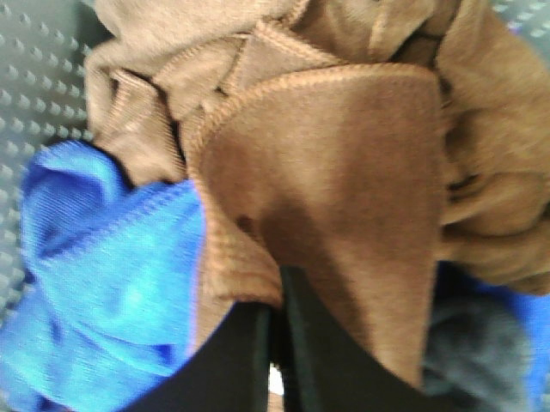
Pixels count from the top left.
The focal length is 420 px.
(1) Camera-to-point at (307, 142) range?
Solution: That's 14.0 cm.
(2) Camera-to-point at (390, 295) range?
Solution: That's 13.3 cm.
(3) Camera-to-point at (449, 375) range?
Solution: That's 18.4 cm.
(4) Camera-to-point at (319, 184) range?
Solution: That's 13.7 cm.
(5) Camera-to-point at (97, 206) range?
Solution: That's 19.9 cm.
(6) Camera-to-point at (392, 160) range?
Solution: That's 14.0 cm.
(7) what is distance of the point at (35, 299) to the camera
Solution: Depth: 19.7 cm.
